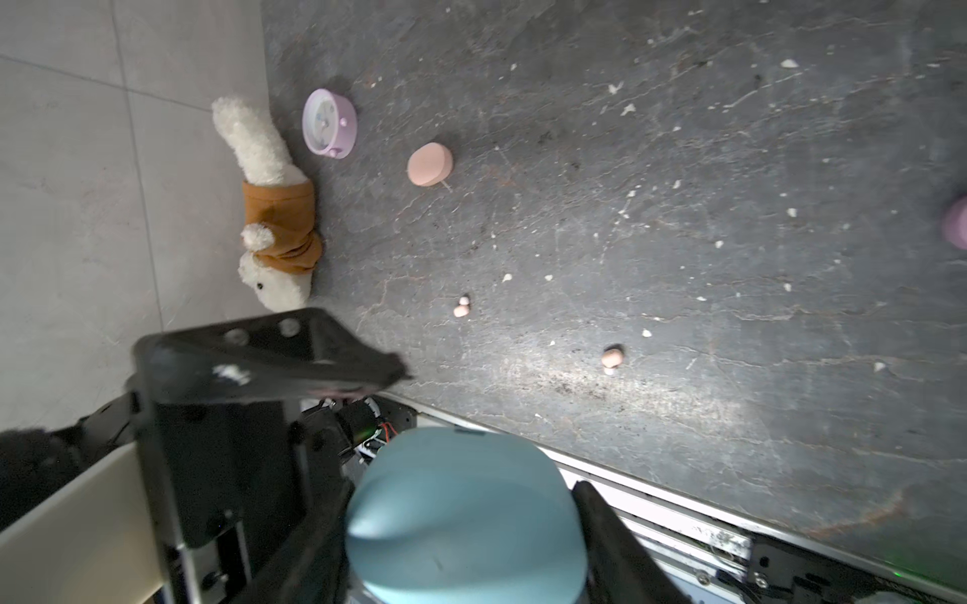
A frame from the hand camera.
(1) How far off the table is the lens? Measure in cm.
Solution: 37.8 centimeters
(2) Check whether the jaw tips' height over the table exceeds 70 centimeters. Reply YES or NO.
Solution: NO
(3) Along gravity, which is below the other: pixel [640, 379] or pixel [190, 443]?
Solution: pixel [640, 379]
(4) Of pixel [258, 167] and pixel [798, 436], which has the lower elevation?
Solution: pixel [798, 436]
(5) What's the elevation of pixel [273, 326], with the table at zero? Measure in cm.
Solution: 30.4 centimeters
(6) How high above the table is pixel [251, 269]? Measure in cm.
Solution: 10.0 centimeters
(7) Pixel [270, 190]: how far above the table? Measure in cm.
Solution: 8.9 centimeters
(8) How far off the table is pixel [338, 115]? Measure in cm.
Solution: 3.3 centimeters
